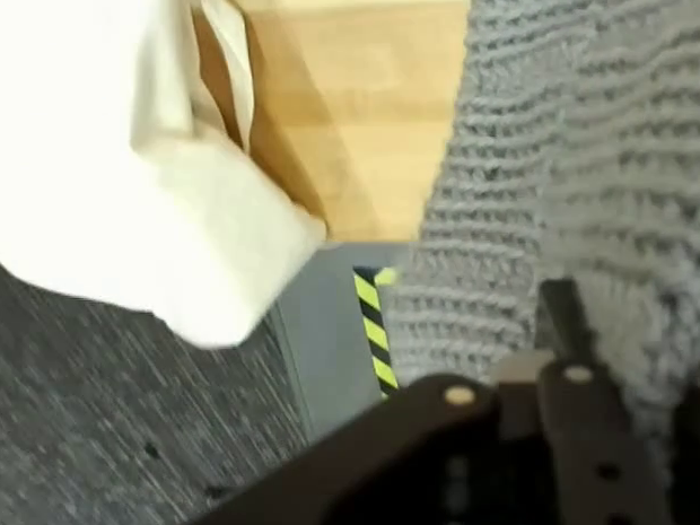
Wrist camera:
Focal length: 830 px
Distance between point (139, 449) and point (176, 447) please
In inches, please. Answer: Around 4.9in.
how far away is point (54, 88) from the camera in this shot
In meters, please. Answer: Around 0.558m.
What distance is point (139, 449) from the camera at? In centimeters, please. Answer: Around 247.6cm.
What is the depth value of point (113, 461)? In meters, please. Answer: Around 2.548m.
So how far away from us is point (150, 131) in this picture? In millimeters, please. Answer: Around 477mm.
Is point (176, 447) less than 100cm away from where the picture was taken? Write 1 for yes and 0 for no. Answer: 0
